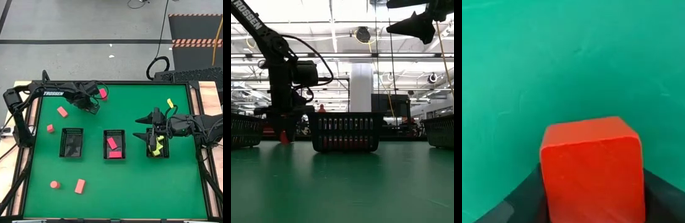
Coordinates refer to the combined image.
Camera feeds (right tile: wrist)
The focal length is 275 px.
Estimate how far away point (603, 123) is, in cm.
10.3
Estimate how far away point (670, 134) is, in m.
0.119
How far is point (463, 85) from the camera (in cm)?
12.3
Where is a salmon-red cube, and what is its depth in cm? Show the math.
Position in the image: (591, 168)
Endpoints: (543, 180), (643, 170)
Size in the image = sqrt((643 - 543)^2 + (180 - 170)^2) = 100 px
True size ≈ 3.0 cm
Distance from the camera = focal length * true size / size in the image = 275 * 3.0 / 100 = 8.2 cm
